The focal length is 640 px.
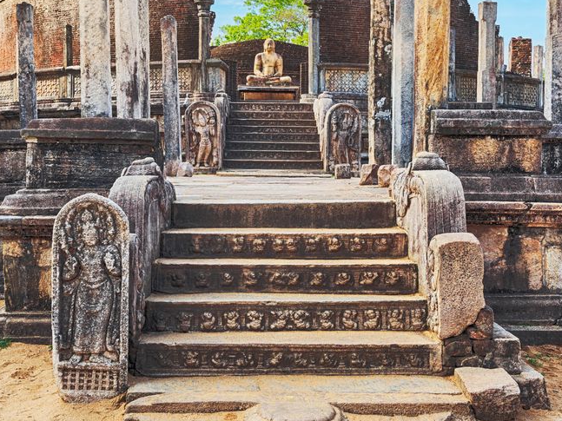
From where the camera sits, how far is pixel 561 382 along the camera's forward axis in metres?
4.45

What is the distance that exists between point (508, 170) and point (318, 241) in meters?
1.82

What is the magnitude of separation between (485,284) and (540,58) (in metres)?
16.6

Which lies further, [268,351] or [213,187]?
[213,187]

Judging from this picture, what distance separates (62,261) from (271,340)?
1380 mm

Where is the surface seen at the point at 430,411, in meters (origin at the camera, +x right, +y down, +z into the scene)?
(0.83, 1.12, 3.68)

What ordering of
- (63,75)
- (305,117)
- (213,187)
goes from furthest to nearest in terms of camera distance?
(63,75)
(305,117)
(213,187)

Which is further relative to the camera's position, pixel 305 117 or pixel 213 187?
pixel 305 117

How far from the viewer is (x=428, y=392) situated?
381cm

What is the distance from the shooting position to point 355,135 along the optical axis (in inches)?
482

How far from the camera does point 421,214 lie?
4.49 meters

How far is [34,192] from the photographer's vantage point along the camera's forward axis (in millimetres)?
5278

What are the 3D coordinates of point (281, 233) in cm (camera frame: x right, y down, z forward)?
(1, 17, 488)

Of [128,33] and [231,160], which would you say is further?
[231,160]

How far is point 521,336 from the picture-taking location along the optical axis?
519 centimetres

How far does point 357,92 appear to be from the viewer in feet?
61.2

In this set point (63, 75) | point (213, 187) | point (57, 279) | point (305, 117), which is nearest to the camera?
point (57, 279)

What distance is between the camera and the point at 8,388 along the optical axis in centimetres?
423

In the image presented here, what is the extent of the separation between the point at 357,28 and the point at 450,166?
2006cm

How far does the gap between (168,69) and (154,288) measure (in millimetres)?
8101

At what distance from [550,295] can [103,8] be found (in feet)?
16.2

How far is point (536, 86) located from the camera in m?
21.1

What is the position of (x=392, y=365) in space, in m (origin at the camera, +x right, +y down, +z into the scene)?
(0.70, 0.97, 4.12)
